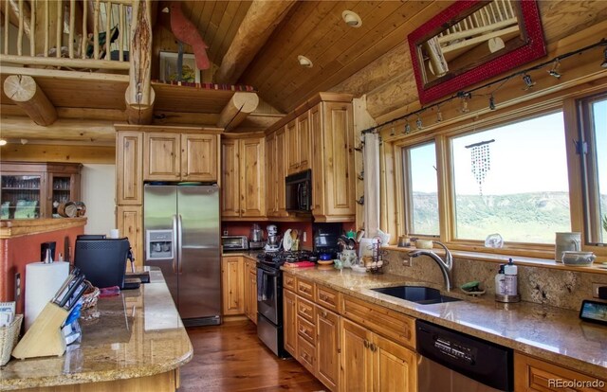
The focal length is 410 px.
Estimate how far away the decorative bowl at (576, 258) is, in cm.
189.6
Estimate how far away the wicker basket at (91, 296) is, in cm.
194.1
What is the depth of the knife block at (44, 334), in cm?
132.5
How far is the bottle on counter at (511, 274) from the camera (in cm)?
211.7
